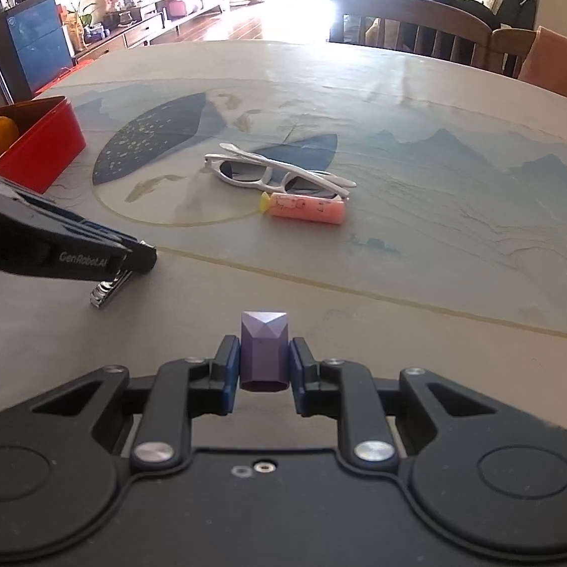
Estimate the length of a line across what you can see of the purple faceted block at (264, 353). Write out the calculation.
Physical span: about 3.0 cm
Edges: (263, 391), (266, 312)
Span in pixels = sqrt((266 - 263)^2 + (391 - 312)^2) = 79 px
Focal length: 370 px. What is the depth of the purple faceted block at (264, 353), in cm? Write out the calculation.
Depth = focal length * physical span / span in pixels = 370 * 3.0 / 79 = 14.1 cm
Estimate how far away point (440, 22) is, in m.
0.743
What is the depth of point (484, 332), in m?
0.193
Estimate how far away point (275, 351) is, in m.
0.133
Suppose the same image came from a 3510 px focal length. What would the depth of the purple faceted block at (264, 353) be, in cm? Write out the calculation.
Depth = focal length * physical span / span in pixels = 3510 * 3.0 / 79 = 133.3 cm
